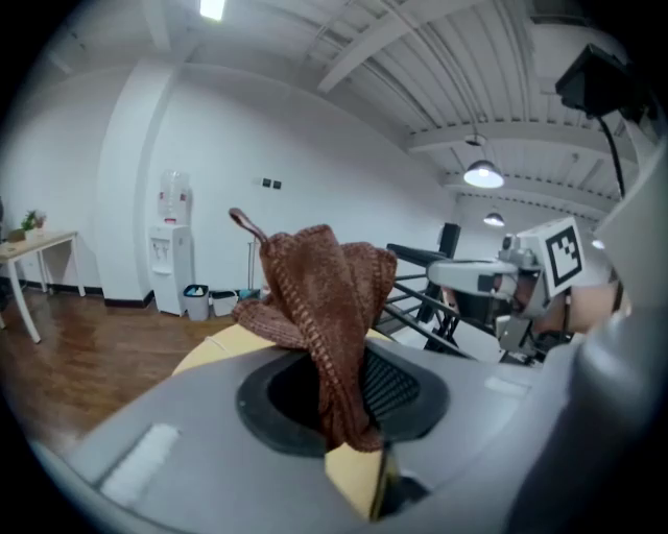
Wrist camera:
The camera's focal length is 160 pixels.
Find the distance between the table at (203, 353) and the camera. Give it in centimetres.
25.6 centimetres
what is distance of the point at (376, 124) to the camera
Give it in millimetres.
1862 millimetres
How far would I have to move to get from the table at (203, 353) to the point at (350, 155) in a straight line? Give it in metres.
2.351 metres
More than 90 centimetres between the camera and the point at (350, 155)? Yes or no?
yes
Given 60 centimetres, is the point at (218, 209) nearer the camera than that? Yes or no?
no
